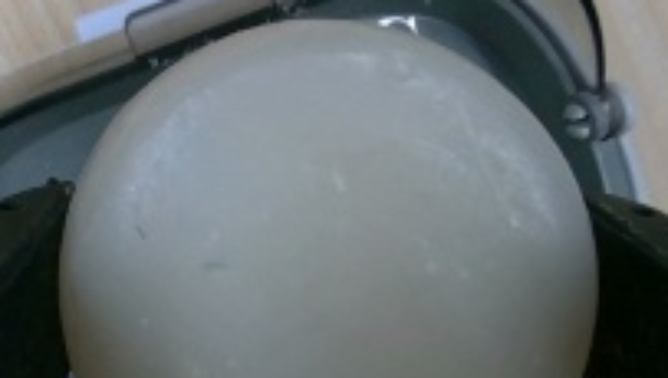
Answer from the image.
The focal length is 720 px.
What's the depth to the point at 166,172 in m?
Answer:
0.075m or so.
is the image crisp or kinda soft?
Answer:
It's fairly soft and low-res, with fine detail blurred.
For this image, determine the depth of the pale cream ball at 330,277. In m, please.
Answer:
Roughly 0.077m.
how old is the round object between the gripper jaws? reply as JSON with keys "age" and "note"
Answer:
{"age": null, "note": "can't tell the object's age from a photo"}
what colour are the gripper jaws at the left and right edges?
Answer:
They're very dark, close to black.
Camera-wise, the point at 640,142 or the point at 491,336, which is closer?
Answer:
the point at 491,336
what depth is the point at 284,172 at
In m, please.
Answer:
I'd estimate 0.075m.
